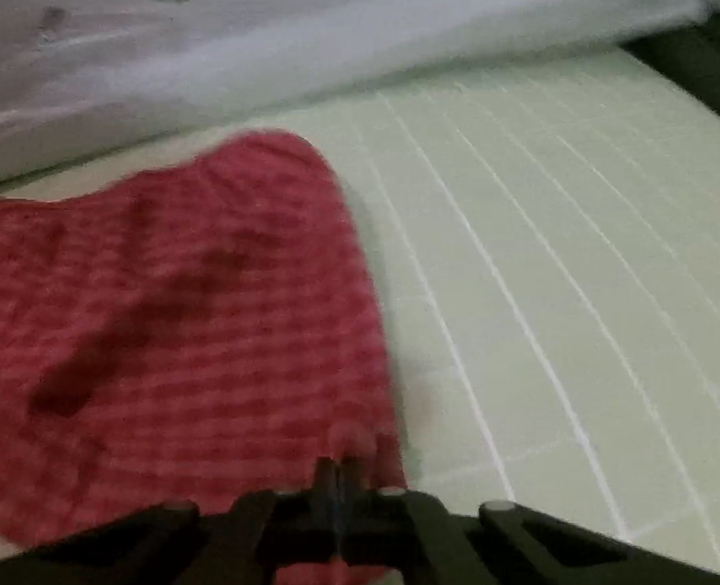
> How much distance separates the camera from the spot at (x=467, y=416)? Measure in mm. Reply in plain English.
The spot at (x=467, y=416) sits 190 millimetres from the camera.
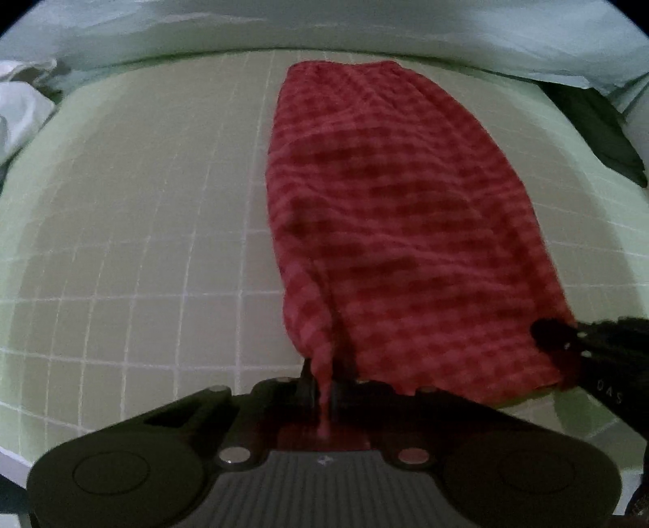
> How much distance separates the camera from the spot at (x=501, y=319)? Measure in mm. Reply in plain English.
The spot at (x=501, y=319) sits 160 millimetres from the camera.
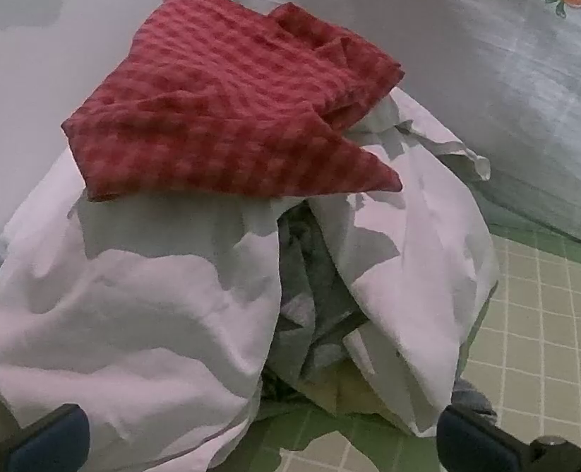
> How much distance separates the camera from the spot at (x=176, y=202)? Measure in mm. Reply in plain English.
The spot at (x=176, y=202) sits 351 millimetres from the camera.
